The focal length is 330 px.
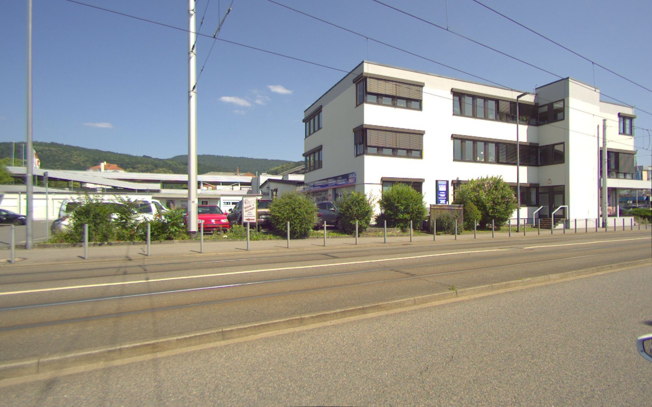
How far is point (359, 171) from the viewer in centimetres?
2341

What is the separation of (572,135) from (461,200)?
46.0 feet

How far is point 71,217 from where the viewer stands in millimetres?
11344

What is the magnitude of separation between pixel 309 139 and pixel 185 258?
25.1 m

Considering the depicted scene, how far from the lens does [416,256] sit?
9.36 metres

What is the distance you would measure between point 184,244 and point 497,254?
10.2 m

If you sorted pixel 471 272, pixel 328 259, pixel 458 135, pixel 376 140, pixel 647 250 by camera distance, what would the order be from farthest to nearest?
pixel 458 135 > pixel 376 140 > pixel 647 250 > pixel 328 259 > pixel 471 272

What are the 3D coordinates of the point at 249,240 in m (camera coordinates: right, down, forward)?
(-3.07, 1.30, 12.93)

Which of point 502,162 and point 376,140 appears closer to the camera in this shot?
point 376,140

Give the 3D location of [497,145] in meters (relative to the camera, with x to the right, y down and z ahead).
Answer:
(15.92, -5.48, 31.52)

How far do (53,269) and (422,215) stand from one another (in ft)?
55.7

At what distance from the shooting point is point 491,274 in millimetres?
6952

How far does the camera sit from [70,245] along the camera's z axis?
35.7ft

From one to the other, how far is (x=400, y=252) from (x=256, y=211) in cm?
785

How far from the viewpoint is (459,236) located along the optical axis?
16.4m

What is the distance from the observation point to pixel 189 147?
43.1 ft

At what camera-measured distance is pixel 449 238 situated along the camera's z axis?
1600 cm

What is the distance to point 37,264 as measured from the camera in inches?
320

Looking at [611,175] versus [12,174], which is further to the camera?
[12,174]

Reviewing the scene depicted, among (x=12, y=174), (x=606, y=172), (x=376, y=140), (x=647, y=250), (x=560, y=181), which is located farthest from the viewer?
(x=12, y=174)

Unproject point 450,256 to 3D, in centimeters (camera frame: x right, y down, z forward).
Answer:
(344, 137, 942)

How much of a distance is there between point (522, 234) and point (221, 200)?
38.8 metres

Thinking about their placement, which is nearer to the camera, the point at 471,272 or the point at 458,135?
the point at 471,272
